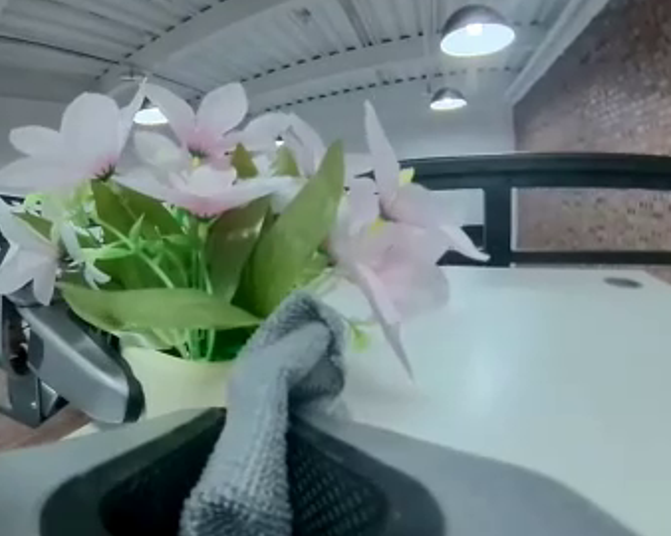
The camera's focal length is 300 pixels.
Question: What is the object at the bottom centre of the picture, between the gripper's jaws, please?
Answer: A grey cloth

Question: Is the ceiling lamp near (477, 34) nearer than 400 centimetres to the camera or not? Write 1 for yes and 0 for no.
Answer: 1

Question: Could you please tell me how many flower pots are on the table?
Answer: One

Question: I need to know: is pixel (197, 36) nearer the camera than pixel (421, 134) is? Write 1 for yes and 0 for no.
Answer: 1

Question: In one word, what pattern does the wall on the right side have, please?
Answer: Brick

